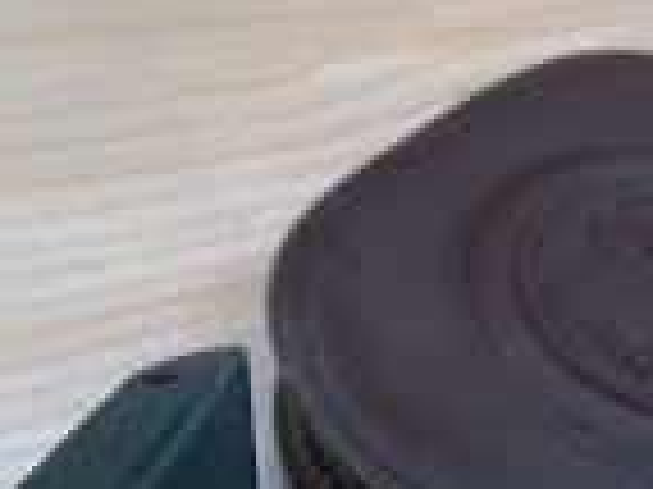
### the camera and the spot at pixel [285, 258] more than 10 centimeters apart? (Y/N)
Y

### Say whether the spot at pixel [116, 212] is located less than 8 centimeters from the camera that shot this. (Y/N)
N

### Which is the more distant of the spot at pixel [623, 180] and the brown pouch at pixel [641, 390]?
The spot at pixel [623, 180]

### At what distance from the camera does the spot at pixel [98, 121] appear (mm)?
Approx. 191 millimeters

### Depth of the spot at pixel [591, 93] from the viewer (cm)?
Approx. 16.0 centimeters

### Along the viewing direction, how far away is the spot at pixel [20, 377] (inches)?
Approx. 6.0 inches

